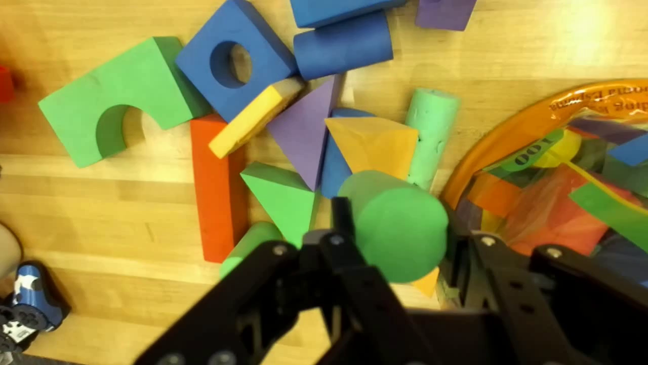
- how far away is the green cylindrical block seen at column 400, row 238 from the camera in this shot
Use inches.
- Approximately 5.7 in.
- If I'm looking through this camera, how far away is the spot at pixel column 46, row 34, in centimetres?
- Around 37.6 cm.
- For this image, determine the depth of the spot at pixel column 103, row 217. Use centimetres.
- I'd estimate 45.0 cm.
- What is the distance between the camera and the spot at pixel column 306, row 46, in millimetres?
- 291 mm, roughly.
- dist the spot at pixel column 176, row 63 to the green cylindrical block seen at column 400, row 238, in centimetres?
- About 28.0 cm apart.
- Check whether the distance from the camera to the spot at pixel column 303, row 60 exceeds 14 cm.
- Yep
